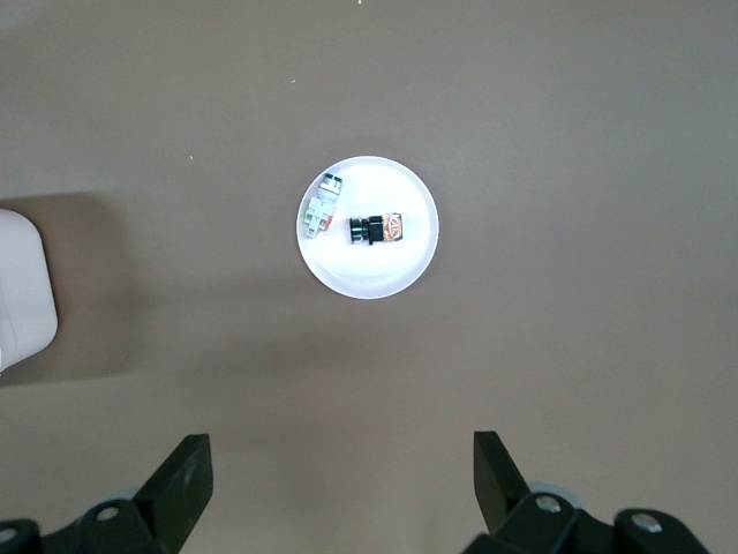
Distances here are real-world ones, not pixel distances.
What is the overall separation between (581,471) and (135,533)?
68.3 centimetres

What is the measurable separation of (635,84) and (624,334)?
32.7cm

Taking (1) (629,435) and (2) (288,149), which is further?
(1) (629,435)

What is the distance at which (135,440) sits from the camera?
63.8 cm

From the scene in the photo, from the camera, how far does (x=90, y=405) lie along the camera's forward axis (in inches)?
24.90

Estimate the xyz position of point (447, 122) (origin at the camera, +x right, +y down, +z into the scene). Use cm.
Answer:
(9.9, -20.2, 57.7)

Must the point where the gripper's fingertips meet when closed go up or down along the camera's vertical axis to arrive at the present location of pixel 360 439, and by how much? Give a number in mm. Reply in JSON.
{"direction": "down", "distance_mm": 168}

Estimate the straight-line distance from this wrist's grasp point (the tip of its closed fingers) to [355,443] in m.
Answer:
0.50

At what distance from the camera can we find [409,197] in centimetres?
58.8

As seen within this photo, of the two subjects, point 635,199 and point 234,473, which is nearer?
point 635,199

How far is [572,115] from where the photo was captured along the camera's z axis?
22.56 inches

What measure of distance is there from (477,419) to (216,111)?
0.55 m

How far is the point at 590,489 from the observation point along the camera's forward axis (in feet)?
2.10

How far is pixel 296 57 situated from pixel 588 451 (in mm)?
671

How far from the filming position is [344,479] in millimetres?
642

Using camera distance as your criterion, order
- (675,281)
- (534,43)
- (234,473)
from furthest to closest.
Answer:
1. (234,473)
2. (675,281)
3. (534,43)

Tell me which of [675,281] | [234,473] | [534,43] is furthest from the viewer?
[234,473]

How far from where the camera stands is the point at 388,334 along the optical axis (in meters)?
0.61

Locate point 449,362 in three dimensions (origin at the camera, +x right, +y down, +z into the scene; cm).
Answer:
(10.7, 11.6, 61.8)

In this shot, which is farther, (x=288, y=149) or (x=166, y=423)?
(x=166, y=423)

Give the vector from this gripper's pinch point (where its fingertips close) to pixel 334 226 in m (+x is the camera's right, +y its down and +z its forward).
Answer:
(-0.038, -0.129, 0.432)

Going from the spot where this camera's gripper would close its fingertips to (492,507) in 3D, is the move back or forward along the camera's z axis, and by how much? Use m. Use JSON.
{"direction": "back", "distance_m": 0.039}

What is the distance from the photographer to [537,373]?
61.8cm

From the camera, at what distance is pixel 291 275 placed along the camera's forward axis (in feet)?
1.99

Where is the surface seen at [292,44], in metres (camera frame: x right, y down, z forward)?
(-0.101, -0.299, 0.566)

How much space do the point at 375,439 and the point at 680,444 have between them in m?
0.43

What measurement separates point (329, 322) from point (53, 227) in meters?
0.40
